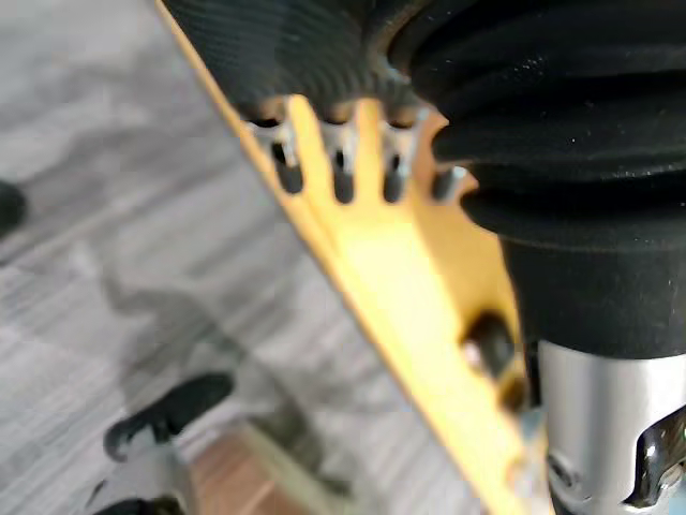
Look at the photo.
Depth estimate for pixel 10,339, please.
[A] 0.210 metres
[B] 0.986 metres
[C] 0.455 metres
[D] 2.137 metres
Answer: [C]
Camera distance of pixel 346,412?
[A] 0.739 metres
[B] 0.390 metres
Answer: [A]
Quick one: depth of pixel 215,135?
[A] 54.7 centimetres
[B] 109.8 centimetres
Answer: [A]
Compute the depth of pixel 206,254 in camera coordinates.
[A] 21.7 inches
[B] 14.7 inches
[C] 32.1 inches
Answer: [A]
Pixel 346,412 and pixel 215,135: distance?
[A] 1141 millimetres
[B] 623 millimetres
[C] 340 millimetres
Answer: [B]
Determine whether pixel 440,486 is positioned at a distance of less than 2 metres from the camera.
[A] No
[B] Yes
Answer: [B]
